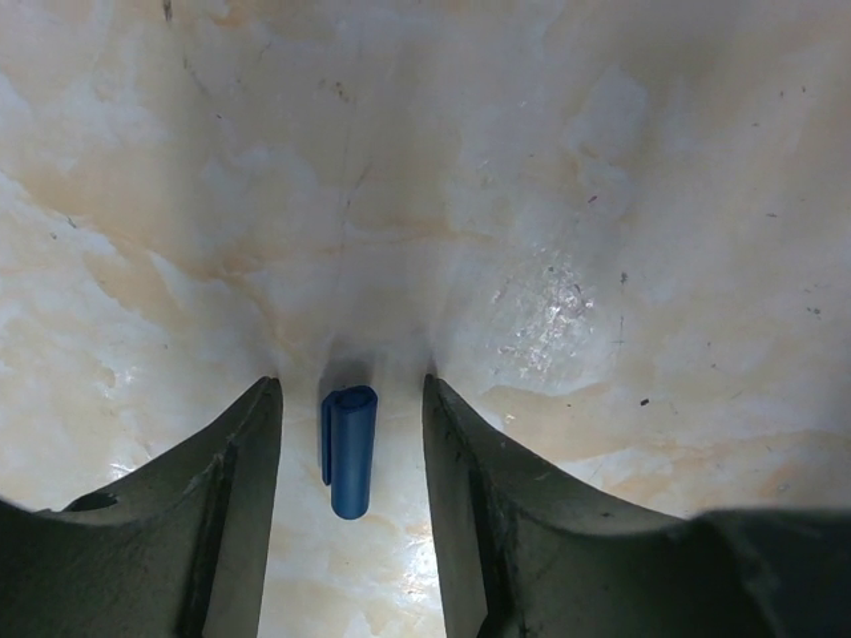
### How far is the blue cap seen at column 351, row 404 from the end effector fingertips? Report lengths in mm.
Approx. 4mm.

